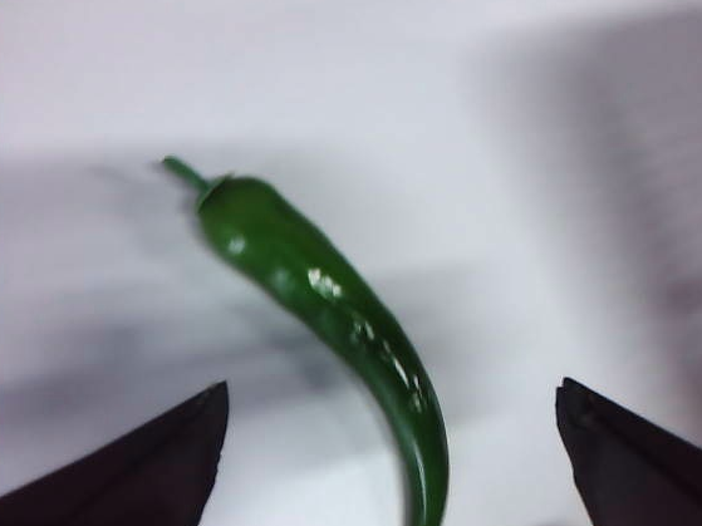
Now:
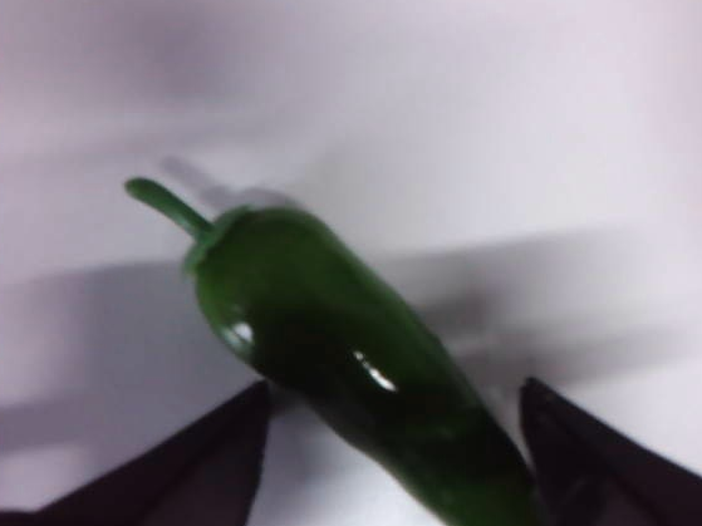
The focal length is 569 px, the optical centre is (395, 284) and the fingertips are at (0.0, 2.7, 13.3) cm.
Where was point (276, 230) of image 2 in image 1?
[249, 186]
